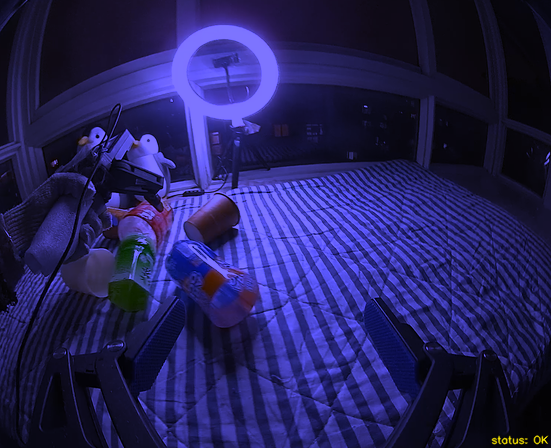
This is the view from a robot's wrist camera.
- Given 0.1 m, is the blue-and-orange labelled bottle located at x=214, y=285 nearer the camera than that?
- no
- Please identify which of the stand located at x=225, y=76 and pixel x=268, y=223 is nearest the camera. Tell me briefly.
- Looks like pixel x=268, y=223.
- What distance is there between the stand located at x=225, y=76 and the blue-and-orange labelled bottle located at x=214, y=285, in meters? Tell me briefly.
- 0.577 m or so.
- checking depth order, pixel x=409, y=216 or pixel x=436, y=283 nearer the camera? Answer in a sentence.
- It's pixel x=436, y=283.
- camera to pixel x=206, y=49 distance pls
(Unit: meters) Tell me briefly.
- About 0.478 m.
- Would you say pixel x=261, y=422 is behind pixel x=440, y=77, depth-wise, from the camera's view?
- no
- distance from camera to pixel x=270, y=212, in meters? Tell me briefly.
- Roughly 0.486 m from the viewpoint.
